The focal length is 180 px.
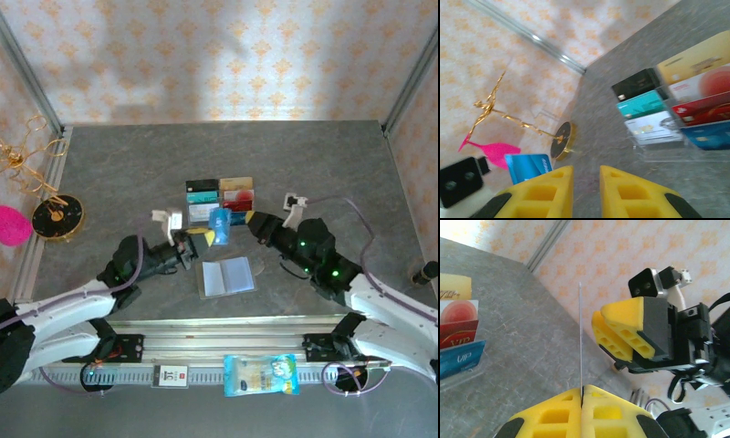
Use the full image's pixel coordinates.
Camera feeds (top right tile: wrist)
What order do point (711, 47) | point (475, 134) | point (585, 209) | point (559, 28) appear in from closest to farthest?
point (711, 47)
point (585, 209)
point (475, 134)
point (559, 28)

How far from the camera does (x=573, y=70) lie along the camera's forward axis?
2.999 feet

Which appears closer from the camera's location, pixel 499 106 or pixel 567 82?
pixel 499 106

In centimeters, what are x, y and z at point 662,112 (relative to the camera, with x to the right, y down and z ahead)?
(11.4, 0.8, 26.7)

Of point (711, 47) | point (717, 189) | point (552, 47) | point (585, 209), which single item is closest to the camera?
point (711, 47)

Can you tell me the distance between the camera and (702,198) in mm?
237

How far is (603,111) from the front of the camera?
55.3 cm

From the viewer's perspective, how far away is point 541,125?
778 mm

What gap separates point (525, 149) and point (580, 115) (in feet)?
0.895

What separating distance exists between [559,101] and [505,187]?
41.3 centimetres

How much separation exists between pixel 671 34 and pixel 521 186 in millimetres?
500

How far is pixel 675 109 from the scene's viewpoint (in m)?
0.251

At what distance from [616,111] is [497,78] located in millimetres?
513

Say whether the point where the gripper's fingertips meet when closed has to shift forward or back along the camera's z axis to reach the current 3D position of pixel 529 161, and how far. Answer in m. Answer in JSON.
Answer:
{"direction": "forward", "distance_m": 0.044}

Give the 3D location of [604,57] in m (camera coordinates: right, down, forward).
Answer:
(0.075, -0.210, 0.744)

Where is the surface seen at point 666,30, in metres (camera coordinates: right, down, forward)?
(0.215, -0.205, 0.471)

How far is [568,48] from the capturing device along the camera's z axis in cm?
82.8

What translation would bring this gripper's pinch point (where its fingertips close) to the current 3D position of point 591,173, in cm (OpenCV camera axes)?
(1.2, 13.6, 36.8)

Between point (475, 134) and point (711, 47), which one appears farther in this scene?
point (475, 134)

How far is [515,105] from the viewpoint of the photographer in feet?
2.403

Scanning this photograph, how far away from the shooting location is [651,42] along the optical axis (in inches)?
19.87

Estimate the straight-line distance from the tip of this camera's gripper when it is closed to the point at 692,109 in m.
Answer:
0.204

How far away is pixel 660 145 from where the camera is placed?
32.4cm

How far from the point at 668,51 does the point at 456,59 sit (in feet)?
2.356

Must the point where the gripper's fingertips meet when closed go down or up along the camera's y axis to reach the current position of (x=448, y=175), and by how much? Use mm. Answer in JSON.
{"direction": "down", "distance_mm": 34}

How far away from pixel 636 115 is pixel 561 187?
0.265m

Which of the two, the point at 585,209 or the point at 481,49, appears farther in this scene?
the point at 481,49
